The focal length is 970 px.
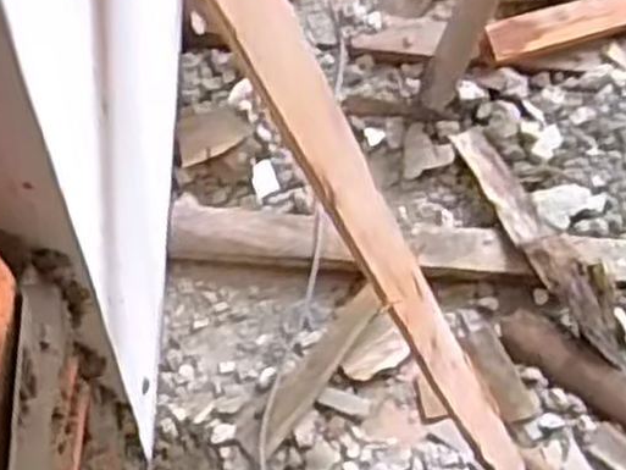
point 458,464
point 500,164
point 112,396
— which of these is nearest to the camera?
point 112,396

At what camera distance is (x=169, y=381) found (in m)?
1.175

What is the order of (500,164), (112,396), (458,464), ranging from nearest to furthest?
(112,396), (458,464), (500,164)

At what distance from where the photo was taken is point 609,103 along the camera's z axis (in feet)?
4.327

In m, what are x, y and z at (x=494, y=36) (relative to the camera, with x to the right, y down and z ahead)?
(0.245, -0.269, 1.314)

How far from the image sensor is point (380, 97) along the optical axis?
134.4 centimetres

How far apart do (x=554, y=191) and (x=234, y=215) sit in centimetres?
41.8

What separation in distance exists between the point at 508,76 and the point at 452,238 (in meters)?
0.255

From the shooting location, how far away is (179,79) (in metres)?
1.286

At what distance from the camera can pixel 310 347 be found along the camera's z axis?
3.905 ft

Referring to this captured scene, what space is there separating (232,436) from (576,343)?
437mm

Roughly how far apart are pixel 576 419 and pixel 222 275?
18.40 inches

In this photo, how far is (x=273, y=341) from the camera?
1206 millimetres

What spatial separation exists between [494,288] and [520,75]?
0.300 m

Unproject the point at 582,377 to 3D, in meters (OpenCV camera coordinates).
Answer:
(0.329, 0.174, 1.208)

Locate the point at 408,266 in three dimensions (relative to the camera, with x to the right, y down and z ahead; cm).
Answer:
(7.2, 2.4, 74.5)

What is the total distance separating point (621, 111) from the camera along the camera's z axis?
131.5cm

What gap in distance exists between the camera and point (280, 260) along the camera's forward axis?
1.214 m

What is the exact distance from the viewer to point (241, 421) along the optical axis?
116.4 centimetres

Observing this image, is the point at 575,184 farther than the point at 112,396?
Yes

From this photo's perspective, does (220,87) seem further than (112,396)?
Yes

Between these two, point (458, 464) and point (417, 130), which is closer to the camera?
point (458, 464)

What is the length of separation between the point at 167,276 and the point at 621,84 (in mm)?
666
